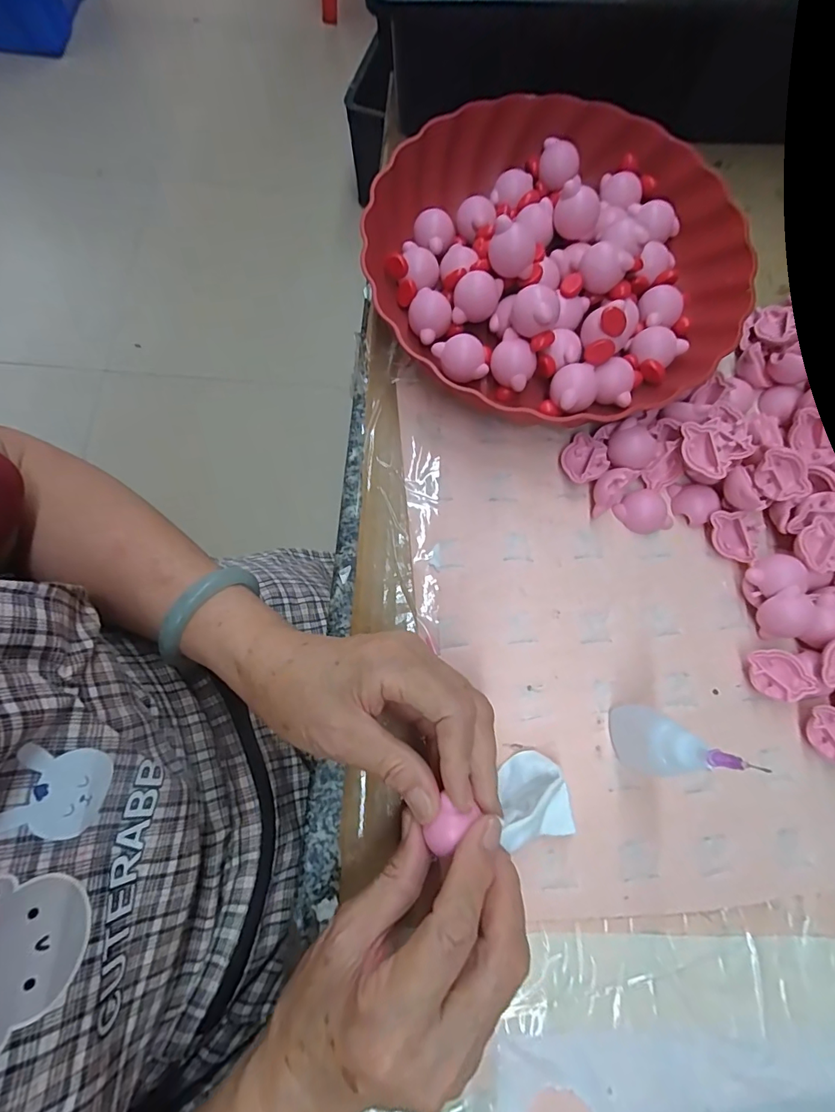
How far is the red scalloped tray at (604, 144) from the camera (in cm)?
32.3
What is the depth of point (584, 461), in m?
0.301
